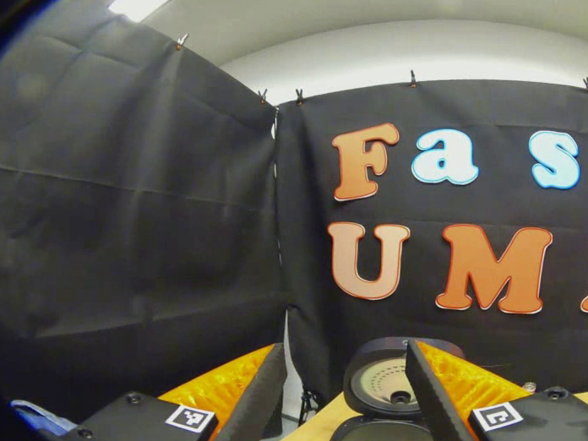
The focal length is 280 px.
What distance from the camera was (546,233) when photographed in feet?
1.782

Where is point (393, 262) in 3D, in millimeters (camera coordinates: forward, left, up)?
(850, -331, -160)

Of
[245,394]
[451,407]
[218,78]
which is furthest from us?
[218,78]

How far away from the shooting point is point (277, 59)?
1.403m

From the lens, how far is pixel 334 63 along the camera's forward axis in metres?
1.142

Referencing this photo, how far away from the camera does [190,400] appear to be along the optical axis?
0.085 m

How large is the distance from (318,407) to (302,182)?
1264mm

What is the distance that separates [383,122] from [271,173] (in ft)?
1.801

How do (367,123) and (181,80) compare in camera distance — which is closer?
(181,80)

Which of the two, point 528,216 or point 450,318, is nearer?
point 528,216

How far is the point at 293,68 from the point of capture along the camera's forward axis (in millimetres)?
1289

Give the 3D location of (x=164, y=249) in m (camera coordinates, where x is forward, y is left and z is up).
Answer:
(0.704, 0.372, -0.088)

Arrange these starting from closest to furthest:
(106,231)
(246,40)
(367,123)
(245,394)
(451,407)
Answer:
1. (451,407)
2. (245,394)
3. (106,231)
4. (367,123)
5. (246,40)

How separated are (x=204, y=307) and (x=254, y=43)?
217.2 centimetres

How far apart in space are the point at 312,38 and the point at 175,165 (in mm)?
1273

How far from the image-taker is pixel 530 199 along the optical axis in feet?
1.942

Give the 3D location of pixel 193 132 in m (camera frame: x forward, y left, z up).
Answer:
(0.820, 0.344, 0.332)

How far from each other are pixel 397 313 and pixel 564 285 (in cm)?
59.1

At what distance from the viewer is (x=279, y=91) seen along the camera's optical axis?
1.292m

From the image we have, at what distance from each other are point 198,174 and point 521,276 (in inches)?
42.65

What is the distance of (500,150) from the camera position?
2.182 ft

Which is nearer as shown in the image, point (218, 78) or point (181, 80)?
point (181, 80)

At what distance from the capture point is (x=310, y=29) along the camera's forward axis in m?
1.497
